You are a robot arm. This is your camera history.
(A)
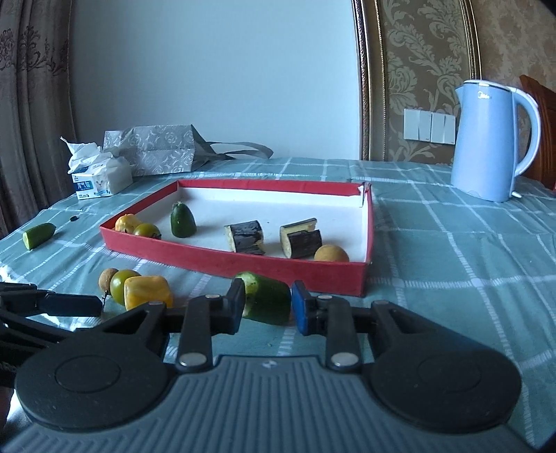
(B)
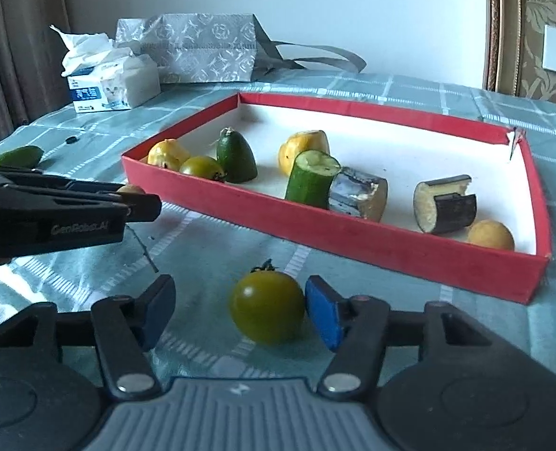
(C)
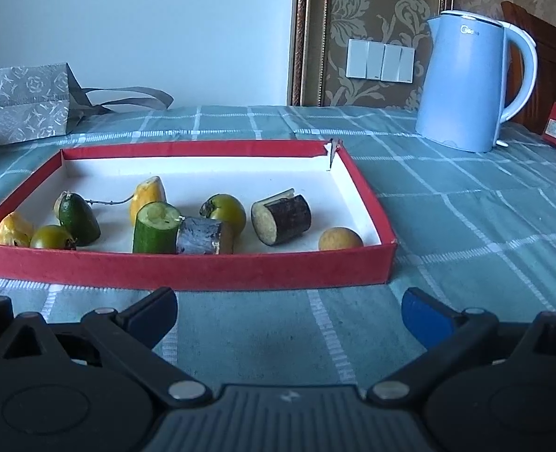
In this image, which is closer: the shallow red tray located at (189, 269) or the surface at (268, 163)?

The shallow red tray located at (189, 269)

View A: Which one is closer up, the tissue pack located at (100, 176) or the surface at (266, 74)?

The tissue pack located at (100, 176)

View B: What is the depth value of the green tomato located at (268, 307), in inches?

Around 5.6 inches

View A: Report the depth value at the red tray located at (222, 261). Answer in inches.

Around 8.9 inches

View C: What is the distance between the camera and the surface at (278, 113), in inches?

Around 24.0 inches

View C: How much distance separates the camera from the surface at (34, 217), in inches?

Around 10.6 inches

